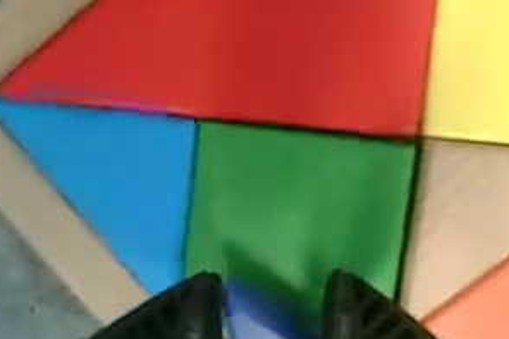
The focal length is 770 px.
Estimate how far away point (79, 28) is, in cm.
12.4
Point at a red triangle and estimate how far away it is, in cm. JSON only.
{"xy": [281, 9], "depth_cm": 12.2}
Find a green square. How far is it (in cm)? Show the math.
Pixel: (293, 207)
Endpoints: (189, 216), (403, 240)
Size in the image = √((403 − 189)² + (240 − 216)²) = 215 px
True size ≈ 3.6 cm
Distance from the camera = focal length × true size / size in the image = 770 × 3.6 / 215 = 12.9 cm
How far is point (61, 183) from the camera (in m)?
0.129
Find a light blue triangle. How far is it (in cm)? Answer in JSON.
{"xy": [117, 164], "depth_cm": 12.9}
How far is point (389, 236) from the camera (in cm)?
12.9
